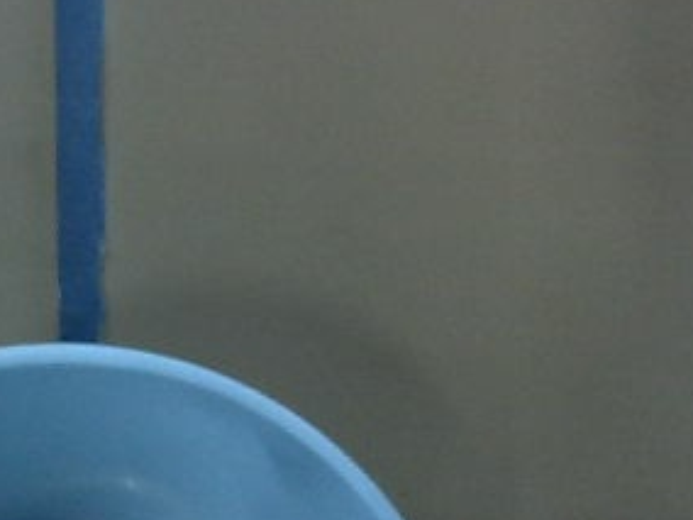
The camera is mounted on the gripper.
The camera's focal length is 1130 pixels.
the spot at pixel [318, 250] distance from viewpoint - 23.8 cm
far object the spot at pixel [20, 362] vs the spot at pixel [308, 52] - the spot at pixel [308, 52]
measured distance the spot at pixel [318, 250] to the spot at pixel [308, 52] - 4.1 cm
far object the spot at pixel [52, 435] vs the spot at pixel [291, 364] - the spot at pixel [291, 364]
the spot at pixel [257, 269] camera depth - 23.6 cm
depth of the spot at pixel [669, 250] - 24.9 cm
